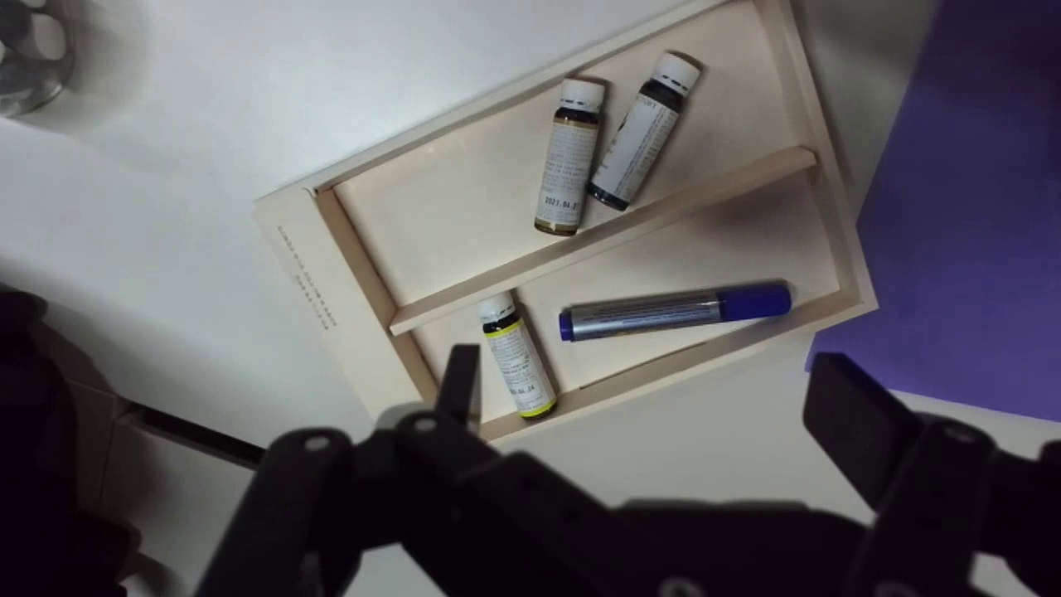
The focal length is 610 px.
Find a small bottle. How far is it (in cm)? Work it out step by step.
Position in the image: (521, 364)
Edge pixels: (491, 298), (541, 415)
Apparent span = √((541 − 491)² + (415 − 298)²) = 127 px
True span ≈ 7.4 cm
Depth = focal length × true span / apparent span = 610 × 7.4 / 127 = 35.5 cm
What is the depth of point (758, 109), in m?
0.316
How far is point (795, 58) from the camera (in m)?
0.289
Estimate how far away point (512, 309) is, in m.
0.343
